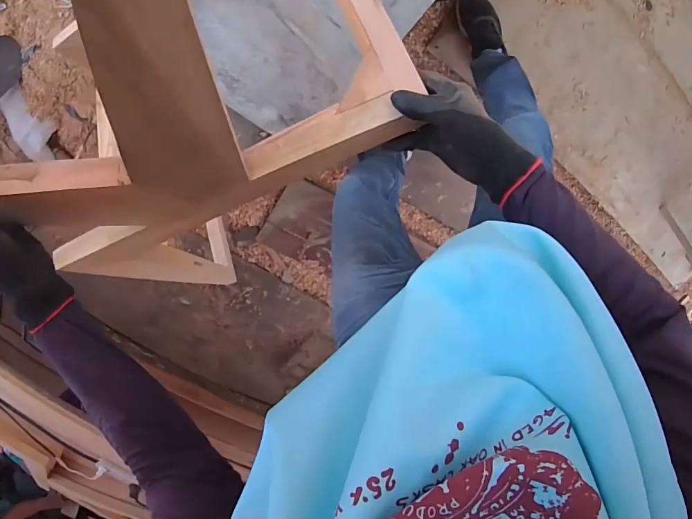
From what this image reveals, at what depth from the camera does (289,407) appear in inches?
8.83

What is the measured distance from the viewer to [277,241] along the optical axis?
143.0 cm

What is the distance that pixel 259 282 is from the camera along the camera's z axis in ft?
4.945

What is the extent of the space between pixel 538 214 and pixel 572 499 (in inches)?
11.19

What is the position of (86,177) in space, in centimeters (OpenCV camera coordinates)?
(-24.1, -7.1, 33.8)

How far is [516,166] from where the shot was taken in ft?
1.300

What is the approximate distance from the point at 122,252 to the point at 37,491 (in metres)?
1.663

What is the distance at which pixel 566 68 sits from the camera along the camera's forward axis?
1018mm

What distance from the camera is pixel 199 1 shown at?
25.26 inches

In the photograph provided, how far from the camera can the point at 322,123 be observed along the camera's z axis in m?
0.435

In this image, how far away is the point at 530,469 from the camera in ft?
0.485

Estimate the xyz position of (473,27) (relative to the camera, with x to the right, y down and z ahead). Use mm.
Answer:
(339, -577, 934)

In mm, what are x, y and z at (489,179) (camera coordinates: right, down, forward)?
(146, -77, 407)

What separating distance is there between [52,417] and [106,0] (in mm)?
1046

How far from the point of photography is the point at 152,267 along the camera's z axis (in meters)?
0.603

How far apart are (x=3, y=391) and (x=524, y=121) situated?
132.2 centimetres

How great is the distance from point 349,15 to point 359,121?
0.464 feet

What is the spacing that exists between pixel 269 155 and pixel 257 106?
0.413 m
